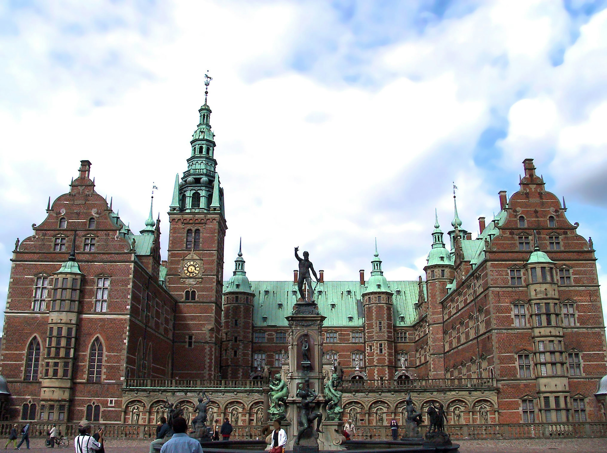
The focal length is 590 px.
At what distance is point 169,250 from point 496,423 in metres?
34.1

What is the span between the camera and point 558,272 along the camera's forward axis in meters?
42.4

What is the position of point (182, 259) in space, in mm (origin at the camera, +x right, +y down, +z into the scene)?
(-11963, 3310, 58062)

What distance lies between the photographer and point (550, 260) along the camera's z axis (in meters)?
42.1

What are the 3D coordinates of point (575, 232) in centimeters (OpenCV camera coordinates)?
(2020, 46, 4350)

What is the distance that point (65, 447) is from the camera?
33.6 meters

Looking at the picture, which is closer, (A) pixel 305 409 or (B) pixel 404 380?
(A) pixel 305 409

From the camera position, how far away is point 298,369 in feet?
79.2

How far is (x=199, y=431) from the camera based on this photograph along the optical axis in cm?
2058

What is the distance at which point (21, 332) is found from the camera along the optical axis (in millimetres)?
40000

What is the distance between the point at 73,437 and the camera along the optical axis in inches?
1403

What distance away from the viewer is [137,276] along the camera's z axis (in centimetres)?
4338

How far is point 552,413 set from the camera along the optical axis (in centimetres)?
3866

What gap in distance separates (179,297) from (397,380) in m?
23.2

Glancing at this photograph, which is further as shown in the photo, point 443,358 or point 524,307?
point 443,358

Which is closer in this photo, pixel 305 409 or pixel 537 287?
pixel 305 409

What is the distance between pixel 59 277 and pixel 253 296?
32.8 m

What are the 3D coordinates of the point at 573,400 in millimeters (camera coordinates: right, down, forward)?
(18130, 11656, 39250)

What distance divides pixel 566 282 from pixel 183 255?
34.8 m

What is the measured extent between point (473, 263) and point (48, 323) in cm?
3262

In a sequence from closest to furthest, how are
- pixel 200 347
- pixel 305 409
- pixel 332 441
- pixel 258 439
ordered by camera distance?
pixel 305 409 < pixel 332 441 < pixel 258 439 < pixel 200 347

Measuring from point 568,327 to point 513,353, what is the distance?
4.34m

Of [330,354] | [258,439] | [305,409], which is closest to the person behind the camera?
[305,409]
